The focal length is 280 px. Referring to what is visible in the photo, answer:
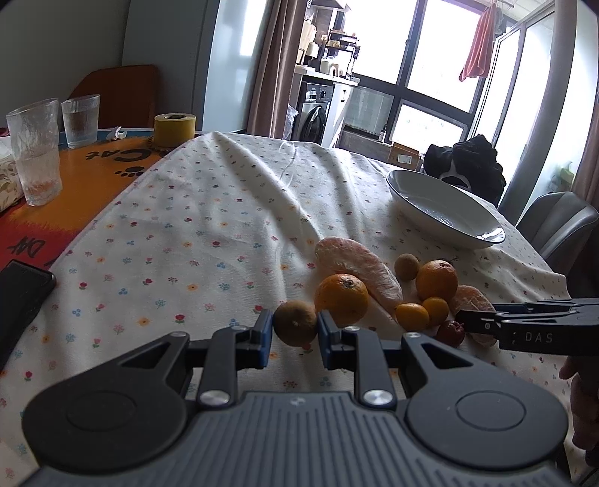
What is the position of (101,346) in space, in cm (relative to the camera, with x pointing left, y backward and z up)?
(12.4, -13.8, -6.1)

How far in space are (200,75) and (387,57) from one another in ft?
7.68

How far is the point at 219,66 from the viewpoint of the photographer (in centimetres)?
82.5

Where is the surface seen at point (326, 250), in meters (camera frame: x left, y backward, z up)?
(-0.026, -0.239, 0.000)

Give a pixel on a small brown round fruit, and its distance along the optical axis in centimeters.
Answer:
(295, 324), 13.2 centimeters

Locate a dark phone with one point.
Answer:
(18,295)

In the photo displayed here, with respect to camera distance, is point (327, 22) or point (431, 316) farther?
point (327, 22)

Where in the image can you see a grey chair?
(558, 221)

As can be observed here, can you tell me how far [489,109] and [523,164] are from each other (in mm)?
1231

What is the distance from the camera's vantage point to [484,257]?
1.088 ft

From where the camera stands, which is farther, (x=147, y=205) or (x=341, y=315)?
(x=147, y=205)

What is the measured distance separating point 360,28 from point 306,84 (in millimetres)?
1554

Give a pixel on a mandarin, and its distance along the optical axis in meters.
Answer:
(340,297), 0.183 meters

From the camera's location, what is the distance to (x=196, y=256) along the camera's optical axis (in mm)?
226

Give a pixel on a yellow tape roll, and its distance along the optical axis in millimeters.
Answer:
[175, 129], 425 millimeters

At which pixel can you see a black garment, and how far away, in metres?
[467, 165], 1.094 metres

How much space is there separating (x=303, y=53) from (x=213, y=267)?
1.83m

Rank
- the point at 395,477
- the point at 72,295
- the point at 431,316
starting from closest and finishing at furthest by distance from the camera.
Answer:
the point at 395,477 < the point at 72,295 < the point at 431,316

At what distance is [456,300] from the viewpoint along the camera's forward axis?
9.06 inches

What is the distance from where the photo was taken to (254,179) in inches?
14.07

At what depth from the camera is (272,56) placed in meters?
1.02

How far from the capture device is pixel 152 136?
1.518ft

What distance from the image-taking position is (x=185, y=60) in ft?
2.54
